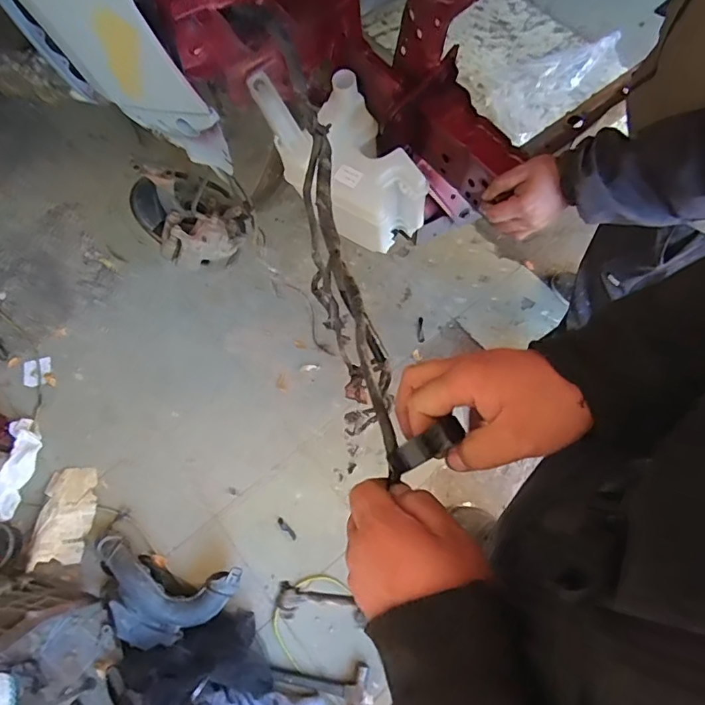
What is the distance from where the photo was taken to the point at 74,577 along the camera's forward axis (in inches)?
53.81

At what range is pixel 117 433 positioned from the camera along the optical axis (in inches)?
59.42

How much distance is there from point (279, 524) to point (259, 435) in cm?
25.2

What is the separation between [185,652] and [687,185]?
1.369 m

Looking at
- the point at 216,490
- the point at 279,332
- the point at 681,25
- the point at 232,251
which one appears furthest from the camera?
the point at 279,332

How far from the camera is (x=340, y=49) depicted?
2.599 ft

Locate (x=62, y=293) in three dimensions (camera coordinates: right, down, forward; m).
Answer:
(-0.952, -0.195, 1.672)

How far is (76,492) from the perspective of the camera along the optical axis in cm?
142.9

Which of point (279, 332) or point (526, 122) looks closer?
point (279, 332)

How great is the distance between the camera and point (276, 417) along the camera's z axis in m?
1.469

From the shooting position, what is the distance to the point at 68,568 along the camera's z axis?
137.2cm

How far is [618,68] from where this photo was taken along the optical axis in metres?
1.968

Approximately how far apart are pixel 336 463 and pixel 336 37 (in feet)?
3.356

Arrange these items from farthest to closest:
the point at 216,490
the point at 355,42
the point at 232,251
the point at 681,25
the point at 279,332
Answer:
1. the point at 279,332
2. the point at 216,490
3. the point at 232,251
4. the point at 355,42
5. the point at 681,25

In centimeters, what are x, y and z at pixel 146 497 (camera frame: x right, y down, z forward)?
(-58.2, 40.9, 143.6)

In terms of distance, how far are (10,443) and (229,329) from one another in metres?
0.692

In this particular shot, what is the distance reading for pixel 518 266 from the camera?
64.04 inches

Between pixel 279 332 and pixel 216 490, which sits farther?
pixel 279 332

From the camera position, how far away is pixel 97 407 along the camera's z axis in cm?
154.5

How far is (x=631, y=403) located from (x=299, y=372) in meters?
1.269

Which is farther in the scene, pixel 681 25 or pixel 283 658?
pixel 283 658

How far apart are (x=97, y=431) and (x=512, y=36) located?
2079 millimetres

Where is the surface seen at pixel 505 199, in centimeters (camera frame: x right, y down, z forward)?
(20.8, -20.8, 69.1)
